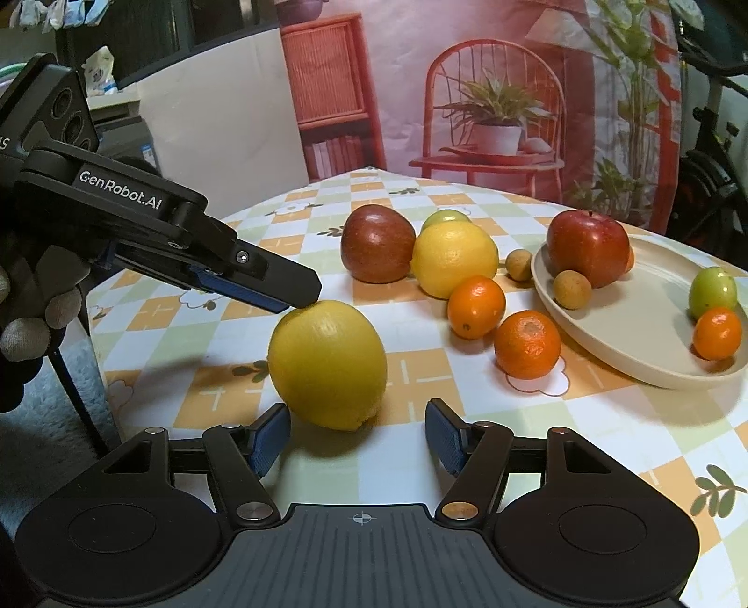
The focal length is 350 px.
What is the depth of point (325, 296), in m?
0.280
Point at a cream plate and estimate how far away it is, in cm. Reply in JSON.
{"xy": [635, 323], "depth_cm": 19.2}
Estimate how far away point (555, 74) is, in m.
0.650
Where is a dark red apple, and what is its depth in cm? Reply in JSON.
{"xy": [588, 243], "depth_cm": 19.8}
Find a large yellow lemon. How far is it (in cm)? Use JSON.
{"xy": [326, 353], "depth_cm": 13.0}
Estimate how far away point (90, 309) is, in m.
0.344
